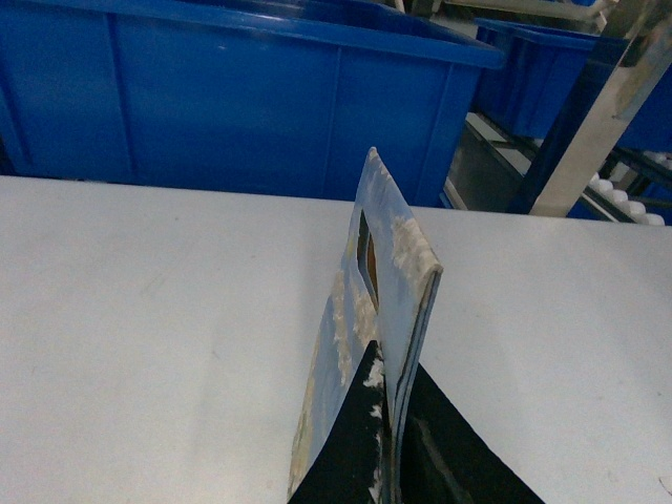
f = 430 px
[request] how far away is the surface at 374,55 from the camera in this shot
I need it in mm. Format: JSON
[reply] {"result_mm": 363}
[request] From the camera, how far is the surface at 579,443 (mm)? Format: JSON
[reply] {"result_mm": 245}
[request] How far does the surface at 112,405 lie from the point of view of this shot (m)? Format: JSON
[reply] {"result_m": 0.222}
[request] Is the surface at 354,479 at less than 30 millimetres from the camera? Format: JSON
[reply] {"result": false}
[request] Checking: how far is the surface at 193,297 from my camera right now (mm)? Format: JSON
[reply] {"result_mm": 280}
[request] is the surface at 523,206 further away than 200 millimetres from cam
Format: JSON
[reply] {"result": true}
